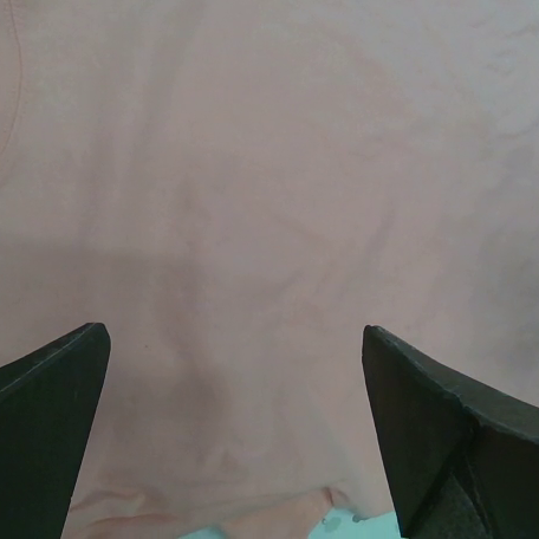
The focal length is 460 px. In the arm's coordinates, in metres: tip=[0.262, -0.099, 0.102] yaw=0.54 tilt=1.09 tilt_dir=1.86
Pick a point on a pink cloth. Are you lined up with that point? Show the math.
Pink cloth: pixel (236, 167)
Going straight down, the gripper lands at: (161, 339)
Offset right in the image ≈ 0.040 m
Offset up in the image ≈ 0.097 m
Image right, in the arm's axes = (cos(yaw), sin(yaw)) = (cos(0.54), sin(0.54)) = (0.858, 0.514)
Image up, in the arm's axes = (-sin(yaw), cos(yaw)) = (-0.514, 0.858)
Move = offset right × image right + offset up × image up = 0.040 × (0.858, 0.514) + 0.097 × (-0.514, 0.858) = (-0.016, 0.104) m
New position = tip + move = (0.262, -0.099) + (-0.016, 0.104) = (0.246, 0.005) m
Distance to move = √((-0.016)² + 0.104²) = 0.105 m
Lined up (within 0.02 m)? 0.105 ≥ 0.02, so no
